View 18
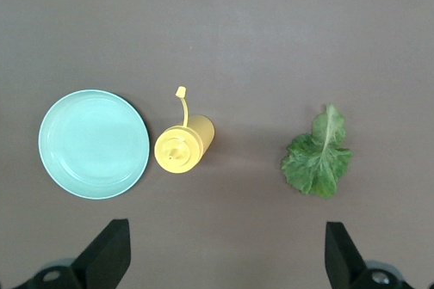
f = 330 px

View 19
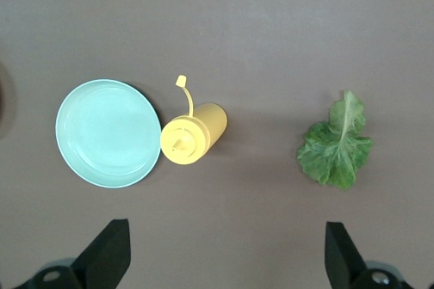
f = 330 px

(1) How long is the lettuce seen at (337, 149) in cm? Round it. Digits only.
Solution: 16
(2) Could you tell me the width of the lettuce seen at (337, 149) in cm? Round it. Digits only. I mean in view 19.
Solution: 11
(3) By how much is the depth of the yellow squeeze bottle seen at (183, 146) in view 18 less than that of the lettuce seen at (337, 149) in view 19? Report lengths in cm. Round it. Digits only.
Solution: 12
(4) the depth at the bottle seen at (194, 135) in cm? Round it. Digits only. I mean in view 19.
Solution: 43
